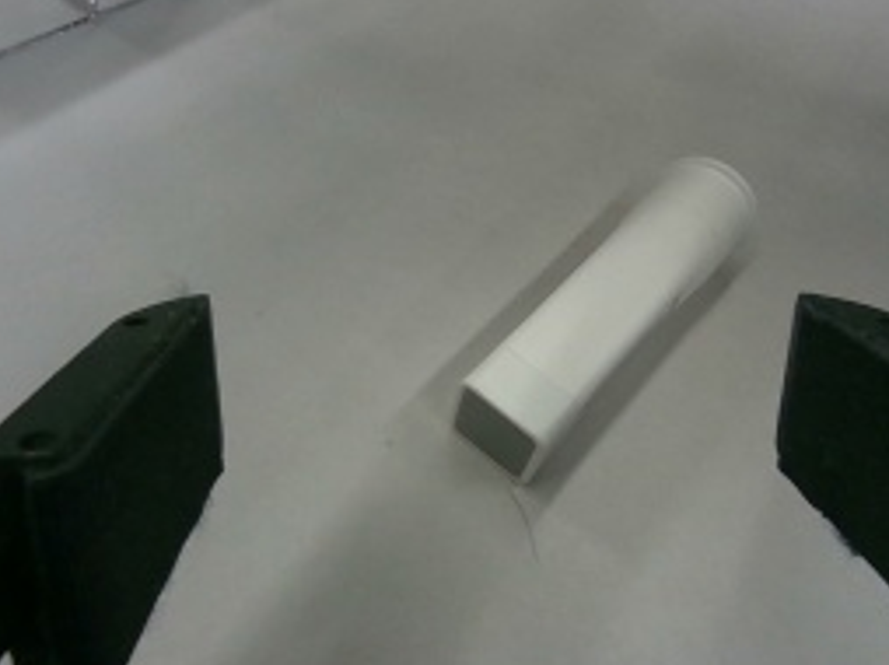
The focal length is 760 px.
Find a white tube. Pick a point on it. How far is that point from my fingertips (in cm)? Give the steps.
Where the fingertips would meet: pixel (505, 334), depth ≈ 11.4 cm
White tube: pixel (610, 320), depth ≈ 15.4 cm
Ahead = object depth - fingertip depth = 15.4 - 11.4 = 4.0 cm
Right of the fingertips ≈ 2.5 cm
Down from the fingertips ≈ 0.0 cm
Straight-line distance = √(ahead² + right² + down²) = √(4.0² + 2.5² + 0.0²) = 4.7 cm
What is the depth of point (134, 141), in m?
0.194
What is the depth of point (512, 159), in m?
0.212
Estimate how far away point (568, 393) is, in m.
0.142
